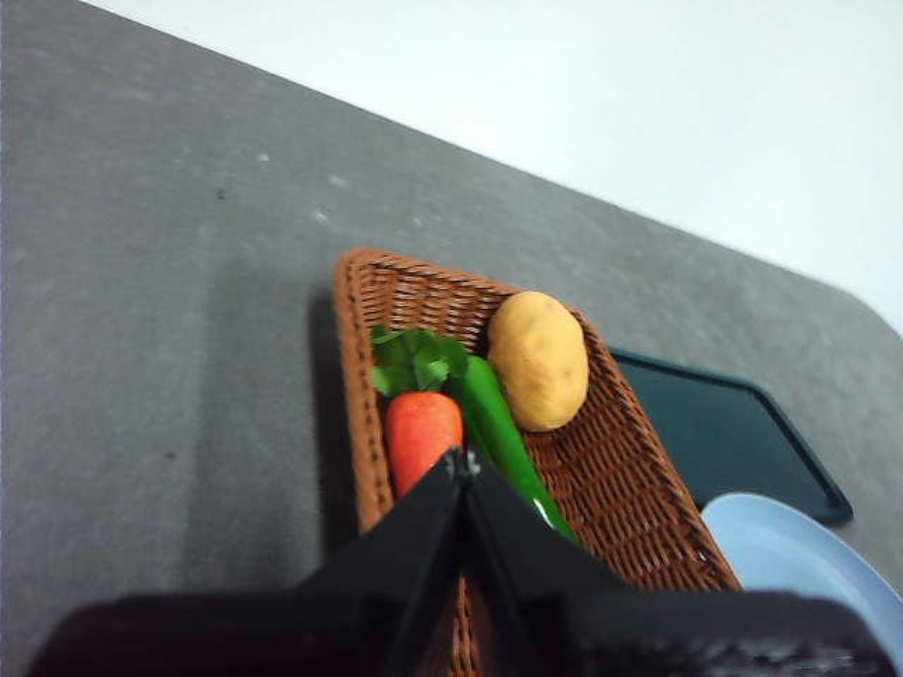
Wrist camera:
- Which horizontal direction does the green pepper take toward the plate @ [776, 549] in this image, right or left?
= right
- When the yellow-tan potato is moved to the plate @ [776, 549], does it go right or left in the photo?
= right
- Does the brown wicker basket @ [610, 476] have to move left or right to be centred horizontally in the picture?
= left
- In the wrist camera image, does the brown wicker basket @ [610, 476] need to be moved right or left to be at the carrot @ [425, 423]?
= left
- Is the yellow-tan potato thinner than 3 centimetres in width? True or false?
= false
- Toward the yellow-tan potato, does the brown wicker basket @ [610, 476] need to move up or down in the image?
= up
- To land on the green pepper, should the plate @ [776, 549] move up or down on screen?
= up
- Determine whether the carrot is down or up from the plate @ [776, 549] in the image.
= up
